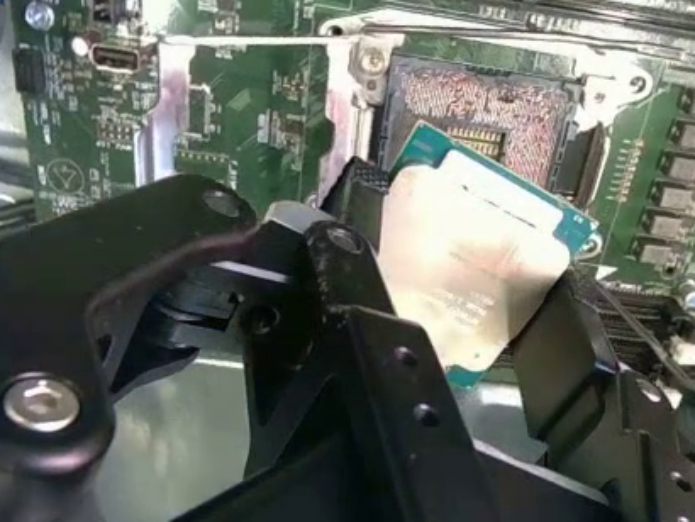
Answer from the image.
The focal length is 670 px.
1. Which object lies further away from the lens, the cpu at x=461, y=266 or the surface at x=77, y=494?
The cpu at x=461, y=266.
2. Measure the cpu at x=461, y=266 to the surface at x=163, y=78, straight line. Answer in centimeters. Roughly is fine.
9 cm.
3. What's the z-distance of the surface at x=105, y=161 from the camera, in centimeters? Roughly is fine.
23 cm.
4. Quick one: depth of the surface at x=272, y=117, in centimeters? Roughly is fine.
22 cm.
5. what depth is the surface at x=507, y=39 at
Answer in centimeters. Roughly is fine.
20 cm.
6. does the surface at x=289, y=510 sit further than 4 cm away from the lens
Yes.
